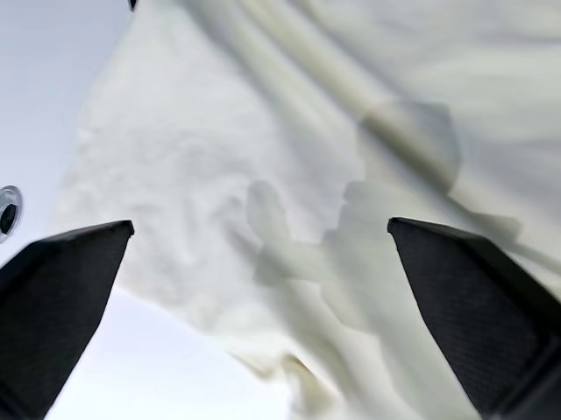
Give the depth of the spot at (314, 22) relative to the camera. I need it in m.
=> I'd estimate 0.191 meters.
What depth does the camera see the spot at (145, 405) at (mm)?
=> Looks like 179 millimeters.
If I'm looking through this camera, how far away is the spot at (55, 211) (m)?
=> It's roughly 0.255 meters from the lens.
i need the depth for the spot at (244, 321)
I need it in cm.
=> That's 16.1 centimeters.
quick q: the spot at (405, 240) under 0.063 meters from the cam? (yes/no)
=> No
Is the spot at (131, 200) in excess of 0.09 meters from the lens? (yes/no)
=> Yes
